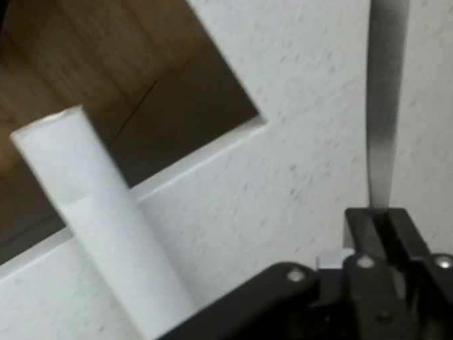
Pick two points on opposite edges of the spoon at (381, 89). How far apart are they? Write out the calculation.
Physical size ~ 1.3 cm
Edges: (366, 89), (400, 91)
Apparent size = sqrt((400 - 366)**2 + (91 - 89)**2) = 34 px
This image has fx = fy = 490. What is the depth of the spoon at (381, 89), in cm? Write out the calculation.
Distance from the camera = focal length * physical size / apparent size = 490 * 1.3 / 34 = 18.7 cm
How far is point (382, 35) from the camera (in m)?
0.18
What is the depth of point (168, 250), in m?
0.36
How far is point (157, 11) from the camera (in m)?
1.21
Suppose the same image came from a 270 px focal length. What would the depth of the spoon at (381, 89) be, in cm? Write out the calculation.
Distance from the camera = focal length * physical size / apparent size = 270 * 1.3 / 34 = 10.3 cm
